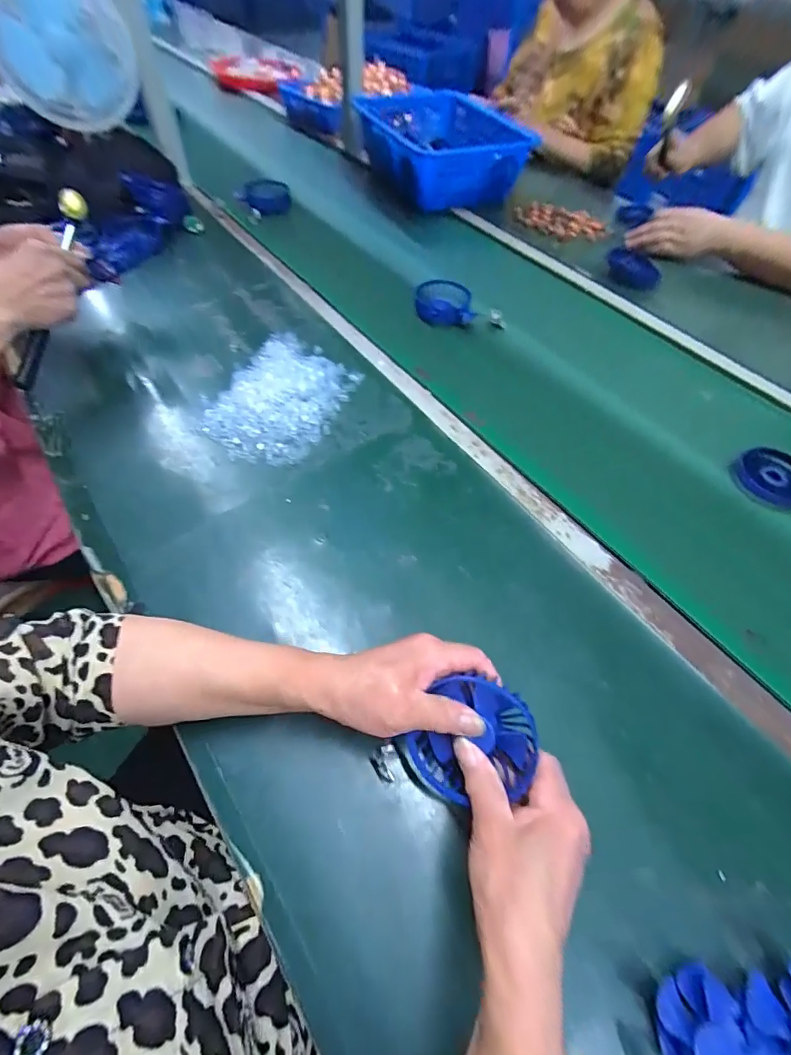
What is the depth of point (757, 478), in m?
0.541
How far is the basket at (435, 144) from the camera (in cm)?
99.6
